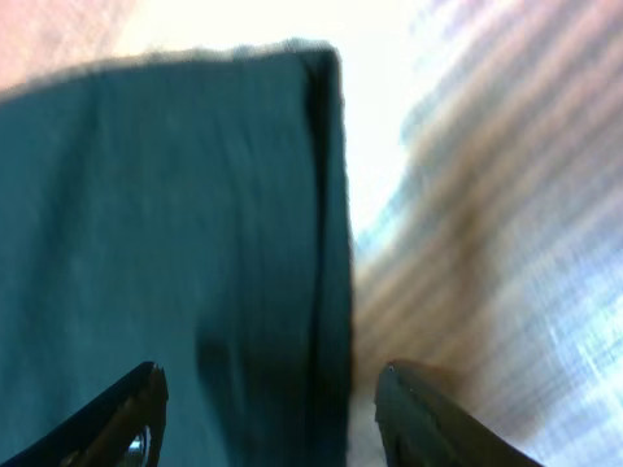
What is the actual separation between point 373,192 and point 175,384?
7.3 cm

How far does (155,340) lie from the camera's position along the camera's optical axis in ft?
0.365

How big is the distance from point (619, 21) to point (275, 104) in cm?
6.3

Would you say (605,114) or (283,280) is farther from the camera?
(283,280)

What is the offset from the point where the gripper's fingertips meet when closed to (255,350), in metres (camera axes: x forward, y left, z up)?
(0.010, 0.005, 0.005)

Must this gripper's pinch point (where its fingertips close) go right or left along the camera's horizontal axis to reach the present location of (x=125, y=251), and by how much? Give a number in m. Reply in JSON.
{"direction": "left", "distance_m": 0.041}

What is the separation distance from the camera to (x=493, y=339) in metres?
0.092

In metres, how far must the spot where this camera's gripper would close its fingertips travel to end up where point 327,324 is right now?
0.019

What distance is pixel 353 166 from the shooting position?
0.302ft

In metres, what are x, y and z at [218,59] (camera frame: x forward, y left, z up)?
(0.095, 0.021, 0.040)

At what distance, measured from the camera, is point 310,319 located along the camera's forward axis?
0.329ft

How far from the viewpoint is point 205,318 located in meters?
0.106

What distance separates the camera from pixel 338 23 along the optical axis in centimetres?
8.7

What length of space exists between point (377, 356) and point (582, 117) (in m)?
0.063

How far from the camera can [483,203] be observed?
0.286ft

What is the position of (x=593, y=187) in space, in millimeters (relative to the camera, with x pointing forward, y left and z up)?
(82, -52, 8)

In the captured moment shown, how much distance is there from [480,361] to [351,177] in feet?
0.158

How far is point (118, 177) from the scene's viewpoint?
0.351 feet

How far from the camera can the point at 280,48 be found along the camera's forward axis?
91mm

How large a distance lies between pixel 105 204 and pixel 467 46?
0.094m

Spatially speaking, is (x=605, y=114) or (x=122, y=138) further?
(x=122, y=138)

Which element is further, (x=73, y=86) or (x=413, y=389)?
(x=73, y=86)

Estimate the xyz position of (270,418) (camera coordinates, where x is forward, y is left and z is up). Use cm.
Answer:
(10.7, 1.1, -4.7)

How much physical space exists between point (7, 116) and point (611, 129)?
0.147 meters

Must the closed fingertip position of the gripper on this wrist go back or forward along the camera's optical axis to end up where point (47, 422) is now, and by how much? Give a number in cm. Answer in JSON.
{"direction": "forward", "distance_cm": 3.5}
